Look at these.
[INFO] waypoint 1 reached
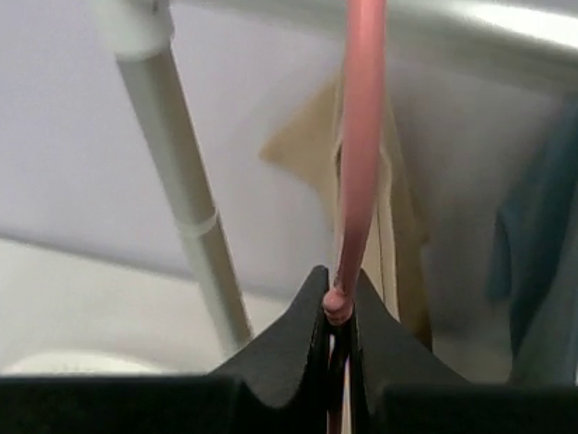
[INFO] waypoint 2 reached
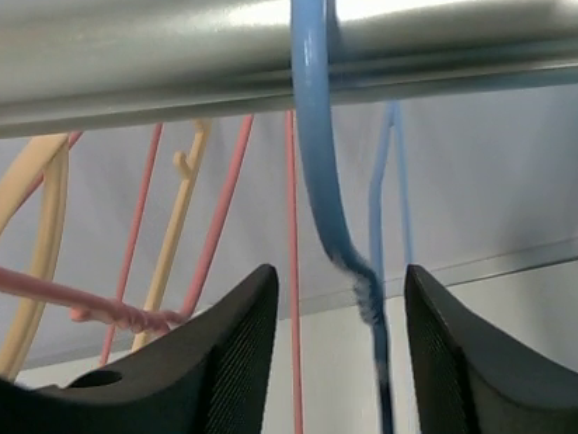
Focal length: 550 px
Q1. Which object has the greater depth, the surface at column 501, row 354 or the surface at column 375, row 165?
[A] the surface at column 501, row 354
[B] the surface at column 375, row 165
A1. [B]

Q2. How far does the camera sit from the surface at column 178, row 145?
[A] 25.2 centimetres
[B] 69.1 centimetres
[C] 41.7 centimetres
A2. [C]

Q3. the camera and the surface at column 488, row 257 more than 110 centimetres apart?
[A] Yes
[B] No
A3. [B]

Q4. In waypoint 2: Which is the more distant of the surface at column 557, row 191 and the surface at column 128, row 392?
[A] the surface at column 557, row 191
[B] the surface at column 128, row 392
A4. [A]

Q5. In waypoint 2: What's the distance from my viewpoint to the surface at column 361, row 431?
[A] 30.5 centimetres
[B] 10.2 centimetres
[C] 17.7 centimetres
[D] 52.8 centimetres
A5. [D]

